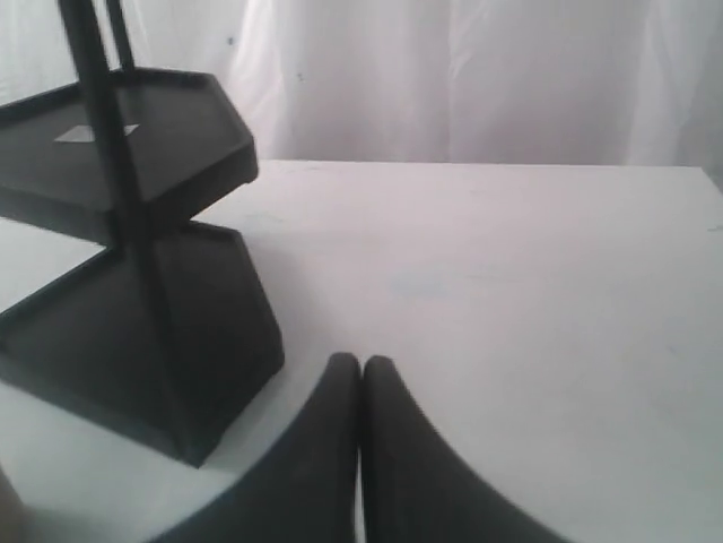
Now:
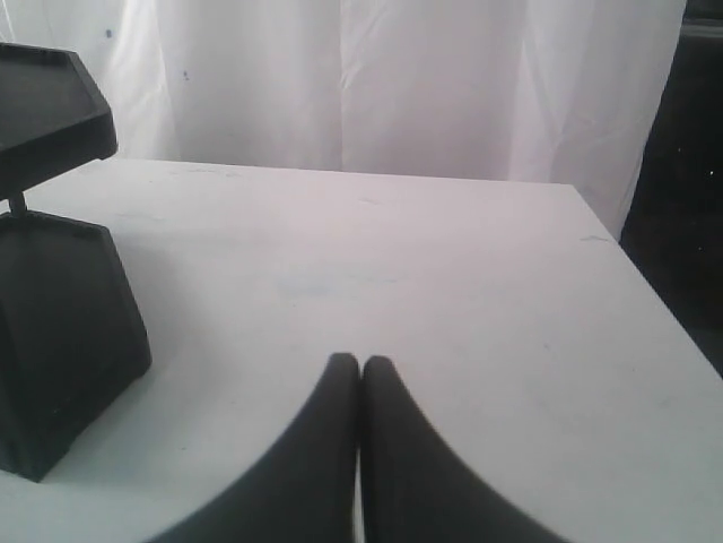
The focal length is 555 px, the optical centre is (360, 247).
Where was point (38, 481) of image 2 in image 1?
[198, 467]
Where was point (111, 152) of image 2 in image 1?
[255, 175]
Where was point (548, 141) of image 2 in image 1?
[674, 123]
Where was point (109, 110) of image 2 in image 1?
[250, 141]
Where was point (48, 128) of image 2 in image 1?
[203, 163]
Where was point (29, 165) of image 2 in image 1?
[191, 199]
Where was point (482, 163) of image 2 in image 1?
[599, 148]
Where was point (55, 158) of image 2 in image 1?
[210, 190]
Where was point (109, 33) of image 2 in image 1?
[230, 40]
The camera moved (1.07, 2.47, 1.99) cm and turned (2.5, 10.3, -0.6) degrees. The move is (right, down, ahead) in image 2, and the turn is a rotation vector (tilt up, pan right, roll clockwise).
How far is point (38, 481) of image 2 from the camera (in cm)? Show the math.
In image 1: (198, 467)
Lens distortion: small
Without the rotation = (198, 467) rotated by (-2.5, -10.3, 0.6) degrees = (75, 511)
Parallax in x = 75 - 38 = 37 px
Pixels from centre = 75 - 360 = -285 px
Depth = (focal length × move right - pixels from centre × move ahead) / parallax = (555 × 1.07 - (-285) × 1.99) / 37 = (593.85 - (-567.15)) / 37 = 1161 / 37 = 31.4 cm
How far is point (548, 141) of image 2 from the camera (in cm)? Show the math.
In image 1: (674, 123)
Lens distortion: small
Without the rotation = (674, 123) rotated by (-2.5, -10.3, 0.6) degrees = (552, 159)
Parallax in y = 159 - 141 = 18 px
Pixels from centre = 159 - 247 = -88 px
Depth = (focal length × move down - pixels from centre × move ahead) / parallax = (555 × 2.47 - (-88) × 1.99) / 18 = (1370.85 - (-175.12)) / 18 = 1545.97 / 18 = 85.9 cm
